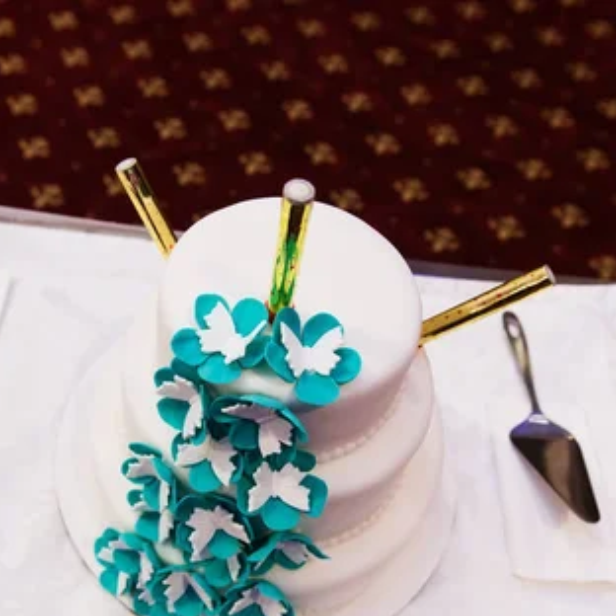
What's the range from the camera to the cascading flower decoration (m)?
Roughly 0.901 m.
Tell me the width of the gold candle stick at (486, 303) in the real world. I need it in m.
Around 0.018 m across.
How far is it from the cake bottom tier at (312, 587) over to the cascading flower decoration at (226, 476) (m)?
Just about 0.170 m.
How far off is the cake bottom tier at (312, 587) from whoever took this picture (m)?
1.018 m or so.
